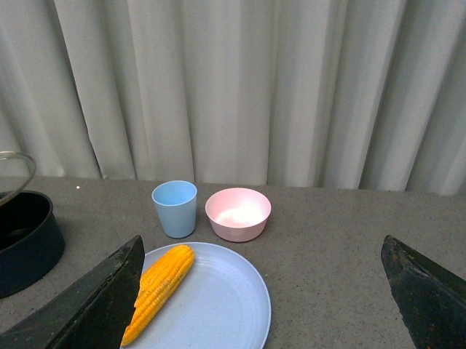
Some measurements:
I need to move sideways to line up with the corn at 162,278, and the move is 104 millimeters to the left.
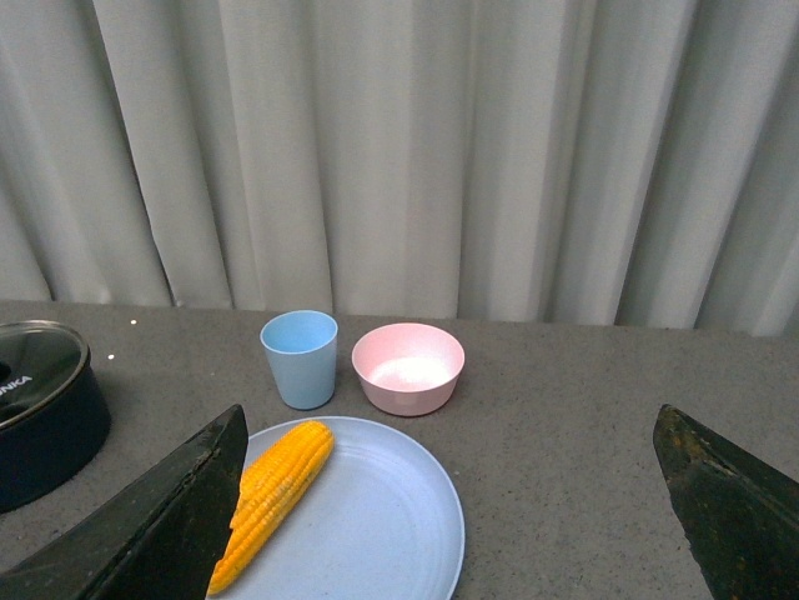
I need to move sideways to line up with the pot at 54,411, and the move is 302 millimeters to the left.
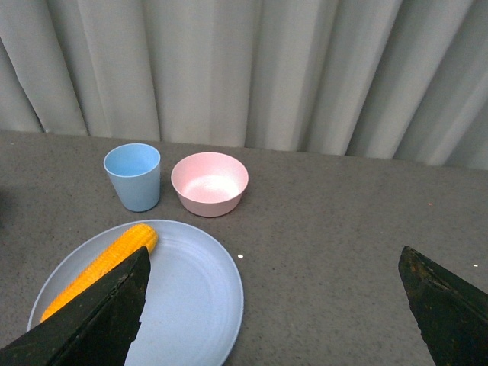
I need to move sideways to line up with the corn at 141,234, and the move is 138 millimeters to the left.
